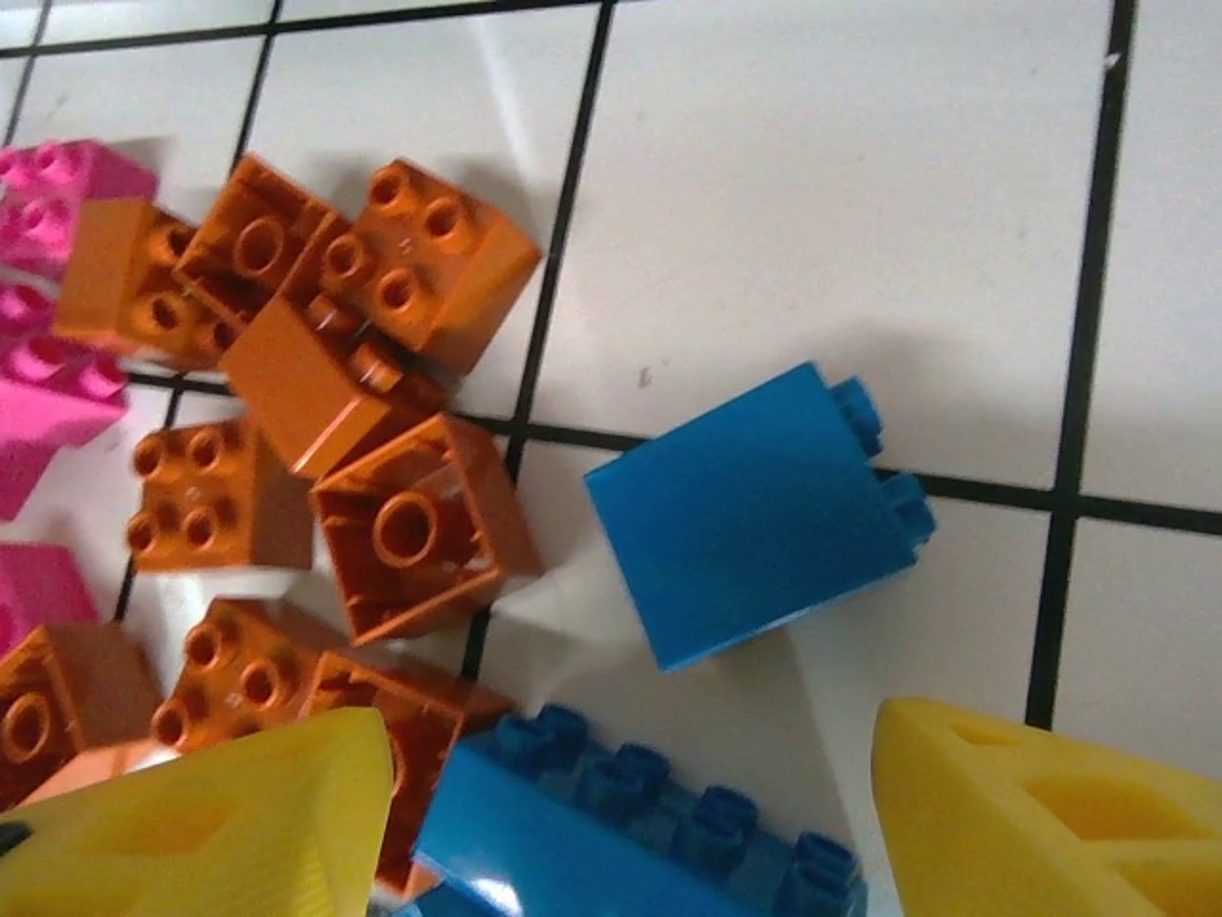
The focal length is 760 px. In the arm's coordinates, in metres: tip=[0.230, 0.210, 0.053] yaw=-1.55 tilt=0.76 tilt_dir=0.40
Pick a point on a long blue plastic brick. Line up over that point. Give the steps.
Long blue plastic brick: at (631, 818)
Spot straight below the gripper: (710, 713)
Offset right in the picture ≈ -0.007 m
Offset up in the picture ≈ -0.013 m
Picture right, in the arm's axes = (cos(yaw), sin(yaw)) = (cos(-1.55), sin(-1.55)) = (0.021, -1.000)
Picture up, in the arm's axes = (-sin(yaw), cos(yaw)) = (1.000, 0.021)
Move = offset right × picture right + offset up × picture up = -0.007 × (0.021, -1.000) + (-0.013) × (1.000, 0.021) = (-0.013, 0.007) m
Target = tip + move = (0.230, 0.210) + (-0.013, 0.007) = (0.217, 0.217) m
Length of the move = √((-0.013)² + 0.007²) = 0.015 m
Lined up before moving (within 0.02 m)? 0.015 < 0.02, so yes
